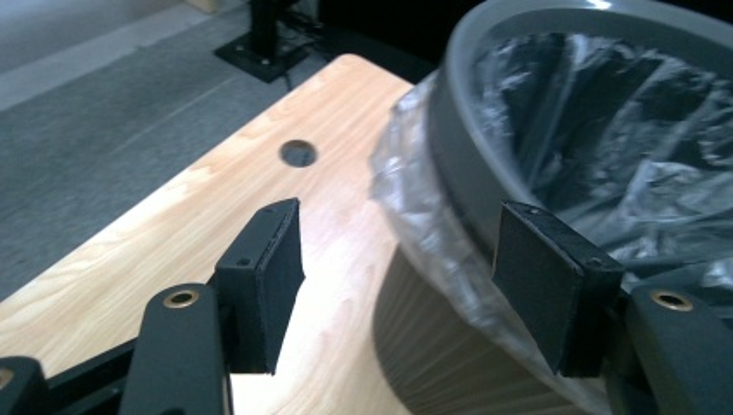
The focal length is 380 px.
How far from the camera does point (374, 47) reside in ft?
5.000

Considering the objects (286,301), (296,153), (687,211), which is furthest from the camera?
(296,153)

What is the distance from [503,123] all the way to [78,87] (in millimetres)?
1625

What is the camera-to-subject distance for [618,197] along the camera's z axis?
27.5cm

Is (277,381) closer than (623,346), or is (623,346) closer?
(623,346)

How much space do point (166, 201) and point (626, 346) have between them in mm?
445

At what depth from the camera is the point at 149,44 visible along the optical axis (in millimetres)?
1561

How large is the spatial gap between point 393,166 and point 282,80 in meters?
1.523

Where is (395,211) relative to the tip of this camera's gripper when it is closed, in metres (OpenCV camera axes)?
(0.004, -0.005, 0.063)

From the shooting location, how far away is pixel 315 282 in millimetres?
396

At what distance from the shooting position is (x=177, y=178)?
43.8cm

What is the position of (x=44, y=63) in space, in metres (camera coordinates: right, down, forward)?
(-1.203, -0.540, 1.391)

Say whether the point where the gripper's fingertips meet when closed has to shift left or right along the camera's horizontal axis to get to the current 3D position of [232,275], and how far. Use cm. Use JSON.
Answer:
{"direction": "left", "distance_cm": 3.5}

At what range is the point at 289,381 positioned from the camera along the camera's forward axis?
336 mm

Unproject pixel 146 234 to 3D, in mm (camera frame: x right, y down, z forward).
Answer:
(-231, 28, 391)

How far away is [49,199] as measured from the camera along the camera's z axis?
108.2 cm

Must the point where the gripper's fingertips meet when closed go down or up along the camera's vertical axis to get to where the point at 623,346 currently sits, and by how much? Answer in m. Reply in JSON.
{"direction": "down", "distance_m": 0.017}

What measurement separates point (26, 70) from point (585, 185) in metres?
1.830

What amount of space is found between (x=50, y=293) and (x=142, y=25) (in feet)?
5.584

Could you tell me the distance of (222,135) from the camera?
1.339 meters

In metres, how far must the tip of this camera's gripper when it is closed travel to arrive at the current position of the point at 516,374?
0.124

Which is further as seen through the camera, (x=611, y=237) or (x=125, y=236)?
(x=125, y=236)

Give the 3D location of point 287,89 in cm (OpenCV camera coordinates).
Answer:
(-32.6, -49.2, 155.6)

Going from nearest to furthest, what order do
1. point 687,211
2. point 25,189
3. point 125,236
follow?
point 687,211 < point 125,236 < point 25,189

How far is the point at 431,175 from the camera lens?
0.166m

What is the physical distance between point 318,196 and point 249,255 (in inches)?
15.33
